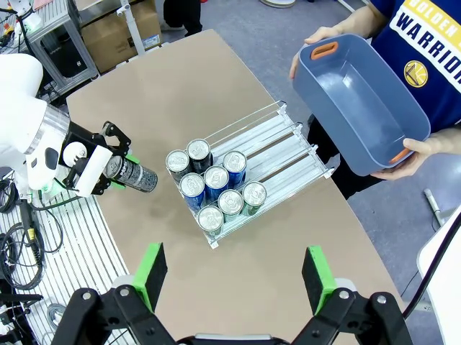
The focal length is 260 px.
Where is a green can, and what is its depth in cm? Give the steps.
Position in the image: (255, 193)
Edges: (243, 198), (265, 199)
Span in pixels = √((265 − 243)² + (199 − 198)²) = 22 px
Physical span ≈ 4.4 cm
Distance from the camera = focal length × physical span / span in pixels = 260 × 4.4 / 22 = 52.0 cm
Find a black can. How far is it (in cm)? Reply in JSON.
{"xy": [128, 172], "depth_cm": 47.2}
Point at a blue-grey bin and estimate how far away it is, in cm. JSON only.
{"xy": [361, 102], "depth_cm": 52.7}
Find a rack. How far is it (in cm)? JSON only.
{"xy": [284, 162], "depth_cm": 69.4}
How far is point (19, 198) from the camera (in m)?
0.742
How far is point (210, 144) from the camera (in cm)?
71.1
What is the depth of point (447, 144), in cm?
41.4
